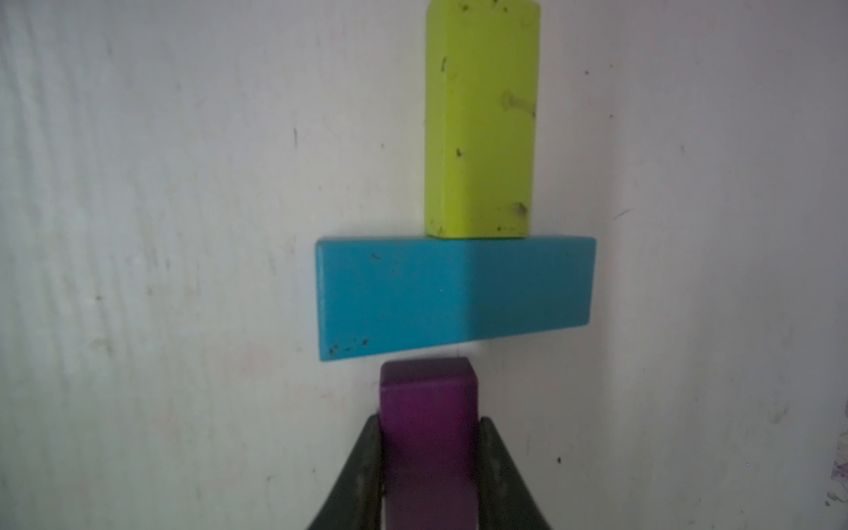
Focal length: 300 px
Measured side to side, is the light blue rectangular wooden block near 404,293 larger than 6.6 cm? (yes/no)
no
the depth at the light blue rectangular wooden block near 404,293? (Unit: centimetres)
8.4
